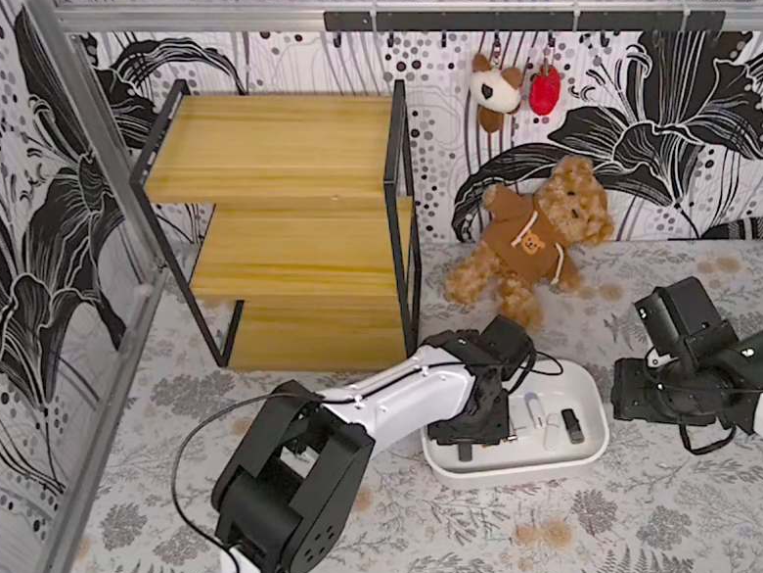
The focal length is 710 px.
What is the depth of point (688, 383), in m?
0.634
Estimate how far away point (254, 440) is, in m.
0.563
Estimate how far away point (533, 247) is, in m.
1.126
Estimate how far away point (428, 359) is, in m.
0.692
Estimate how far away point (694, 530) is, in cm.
91.5
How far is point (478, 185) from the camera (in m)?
1.189
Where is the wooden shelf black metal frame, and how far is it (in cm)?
(309, 196), 81.2 cm
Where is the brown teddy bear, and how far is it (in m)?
(527, 245), 1.125 m
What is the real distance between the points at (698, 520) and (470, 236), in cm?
60.1
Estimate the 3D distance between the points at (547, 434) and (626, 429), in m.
0.114
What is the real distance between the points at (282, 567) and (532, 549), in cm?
44.0
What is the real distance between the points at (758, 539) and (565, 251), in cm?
50.0
